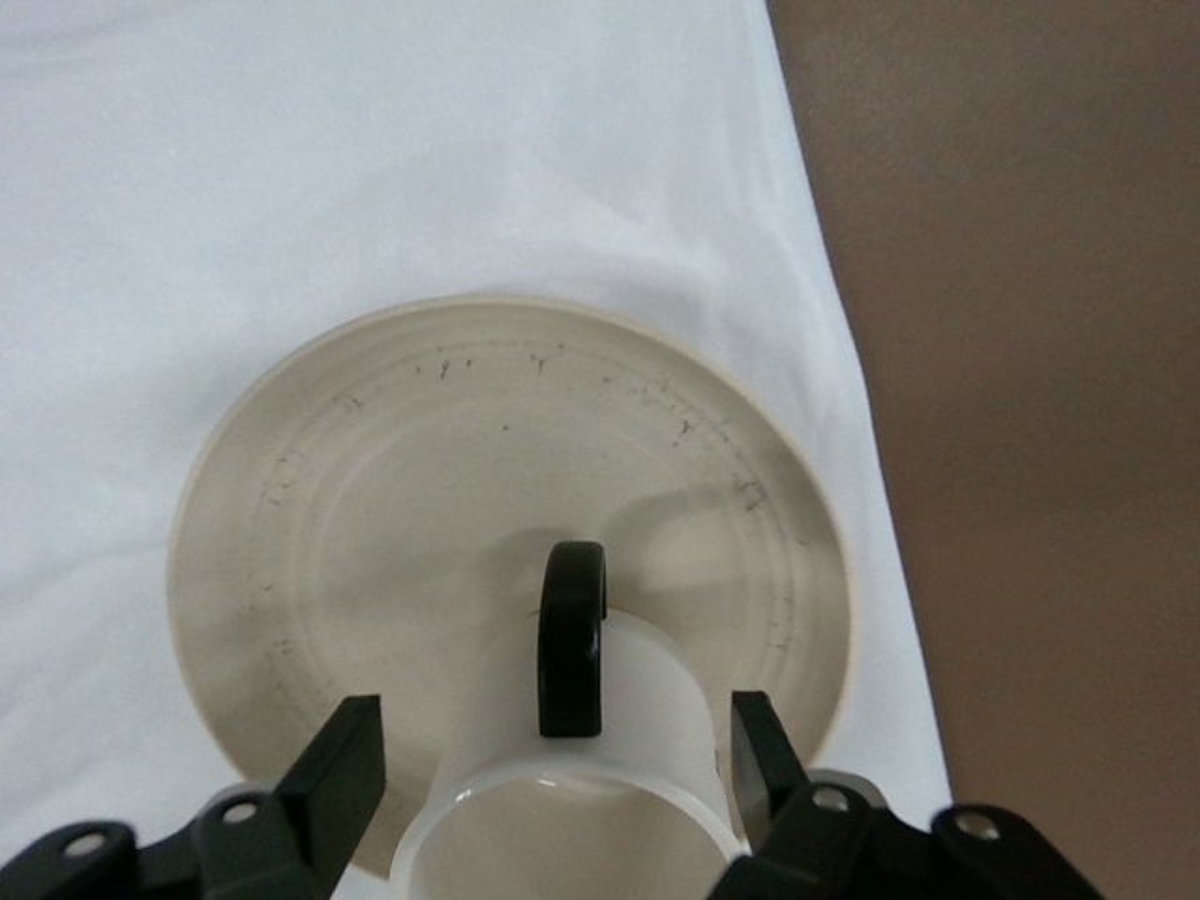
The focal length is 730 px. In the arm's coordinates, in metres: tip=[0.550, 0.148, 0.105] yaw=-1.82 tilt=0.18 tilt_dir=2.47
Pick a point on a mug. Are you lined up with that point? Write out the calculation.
Mug: pixel (659, 722)
Where the gripper would land: (564, 675)
Gap right in the image ≈ 0.024 m
Gap up in the image ≈ -0.025 m
Image right, in the arm's axes = (cos(yaw), sin(yaw)) = (cos(-1.82), sin(-1.82)) = (-0.247, -0.969)
Image up, in the arm's axes = (-sin(yaw), cos(yaw)) = (0.969, -0.247)
Move = gap right × image right + gap up × image up = 0.024 × (-0.247, -0.969) + (-0.025) × (0.969, -0.247) = (-0.030, -0.017) m
New position = tip + move = (0.550, 0.148) + (-0.030, -0.017) = (0.520, 0.131) m
Length of the move = √((-0.030)² + (-0.017)²) = 0.034 m
Lined up (within 0.02 m)? 0.034 ≥ 0.02, so no
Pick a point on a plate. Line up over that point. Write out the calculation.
Plate: pixel (375, 488)
Where the gripper would land: (564, 675)
Gap right in the image ≈ -0.071 m
Gap up in the image ≈ 0.024 m
Image right, in the arm's axes = (cos(yaw), sin(yaw)) = (cos(-1.82), sin(-1.82)) = (-0.247, -0.969)
Image up, in the arm's axes = (-sin(yaw), cos(yaw)) = (0.969, -0.247)
Move = gap right × image right + gap up × image up = -0.071 × (-0.247, -0.969) + 0.024 × (0.969, -0.247) = (0.041, 0.063) m
New position = tip + move = (0.550, 0.148) + (0.041, 0.063) = (0.591, 0.211) m
Length of the move = √(0.041² + 0.063²) = 0.075 m
Lined up before moving (within 0.02 m)? 0.075 ≥ 0.02, so no
